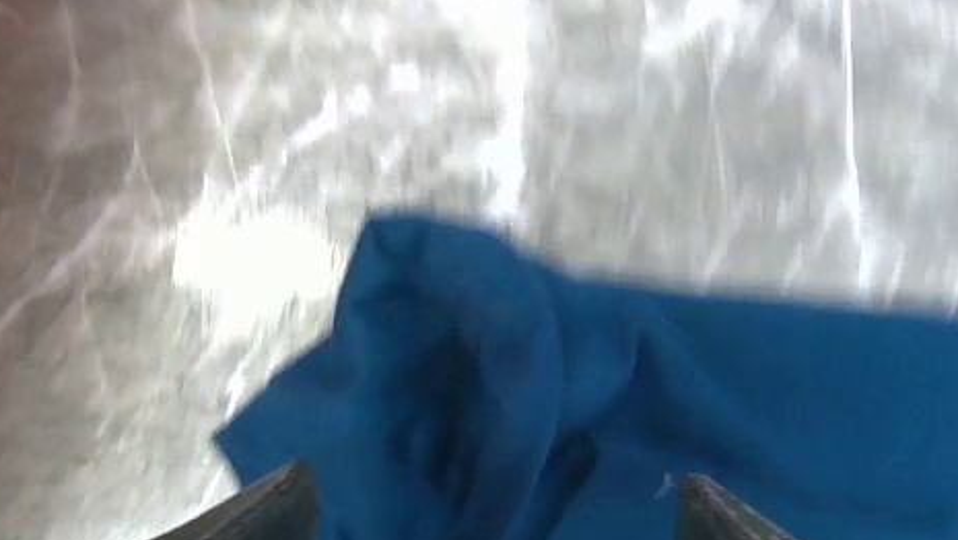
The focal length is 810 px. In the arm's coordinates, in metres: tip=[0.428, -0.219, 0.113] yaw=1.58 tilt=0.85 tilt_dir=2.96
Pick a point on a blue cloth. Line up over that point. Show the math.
Blue cloth: pixel (499, 413)
Spot straight below the gripper: (445, 440)
Gap right in the image ~ 0.012 m
Gap up in the image ~ 0.009 m
Image right, in the arm's axes = (cos(yaw), sin(yaw)) = (cos(1.58), sin(1.58)) = (-0.009, 1.000)
Image up, in the arm's axes = (-sin(yaw), cos(yaw)) = (-1.000, -0.009)
Move = gap right * image right + gap up * image up = 0.012 * (-0.009, 1.000) + 0.009 * (-1.000, -0.009) = (-0.009, 0.012) m
New position = tip + move = (0.428, -0.219) + (-0.009, 0.012) = (0.419, -0.207) m
Length of the move = sqrt((-0.009)**2 + 0.012**2) = 0.015 m
Lined up already (within 0.02 m)? 0.015 < 0.02, so yes
